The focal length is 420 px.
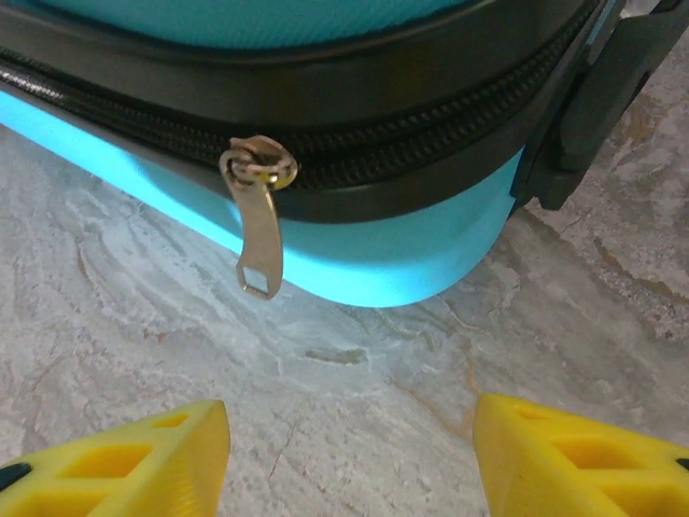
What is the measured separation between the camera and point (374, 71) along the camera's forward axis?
0.060 m

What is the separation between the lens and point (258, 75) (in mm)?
62

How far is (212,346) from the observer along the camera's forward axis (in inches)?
6.84

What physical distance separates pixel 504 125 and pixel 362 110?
0.028m

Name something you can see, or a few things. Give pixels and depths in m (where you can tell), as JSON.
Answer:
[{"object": "zipper band", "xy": [355, 117]}, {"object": "black fitting", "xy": [604, 97], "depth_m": 0.104}]

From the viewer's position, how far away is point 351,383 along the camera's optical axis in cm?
15.7

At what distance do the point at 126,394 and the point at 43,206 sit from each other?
0.129 meters

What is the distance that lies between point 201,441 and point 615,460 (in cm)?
7.3

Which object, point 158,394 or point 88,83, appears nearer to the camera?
point 88,83

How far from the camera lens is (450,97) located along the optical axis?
6.8cm

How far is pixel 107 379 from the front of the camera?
6.88 inches

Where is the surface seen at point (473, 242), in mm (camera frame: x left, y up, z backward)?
(-38, 5, -125)

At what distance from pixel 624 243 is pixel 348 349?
0.384 ft

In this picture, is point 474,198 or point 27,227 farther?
point 27,227

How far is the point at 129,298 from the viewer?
0.192m

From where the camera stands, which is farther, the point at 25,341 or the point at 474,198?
the point at 25,341

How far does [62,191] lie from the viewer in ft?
0.763

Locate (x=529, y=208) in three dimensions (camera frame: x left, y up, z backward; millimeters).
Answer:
(-78, 22, -179)
